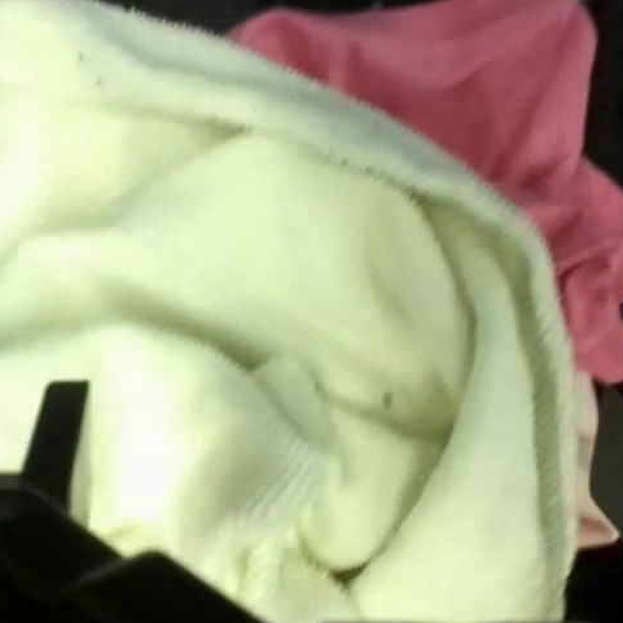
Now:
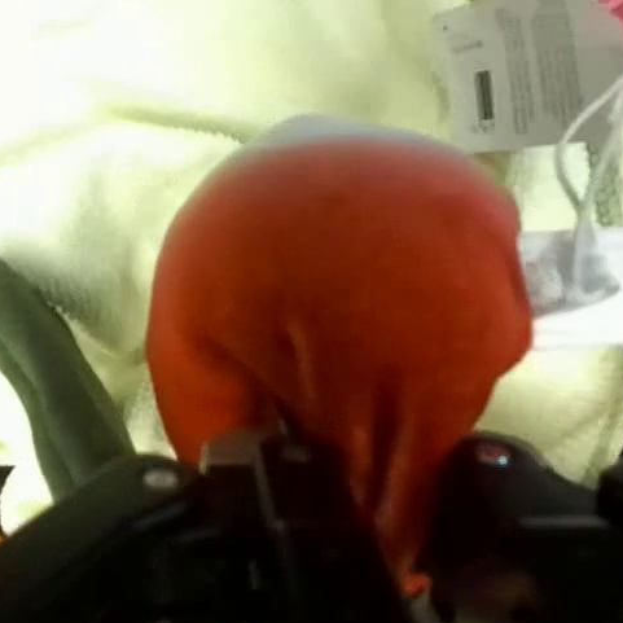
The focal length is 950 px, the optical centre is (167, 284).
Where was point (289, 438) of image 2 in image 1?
on the gripper
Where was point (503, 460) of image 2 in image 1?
on the gripper
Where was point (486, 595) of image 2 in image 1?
on the gripper
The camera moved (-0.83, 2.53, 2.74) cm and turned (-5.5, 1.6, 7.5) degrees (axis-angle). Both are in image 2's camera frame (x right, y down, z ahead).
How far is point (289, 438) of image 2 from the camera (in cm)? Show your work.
In image 1: it moves with the camera, so can't triangulate
Depth ≈ 13.5 cm
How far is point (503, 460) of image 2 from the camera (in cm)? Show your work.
In image 1: it moves with the camera, so can't triangulate
Depth ≈ 12.7 cm
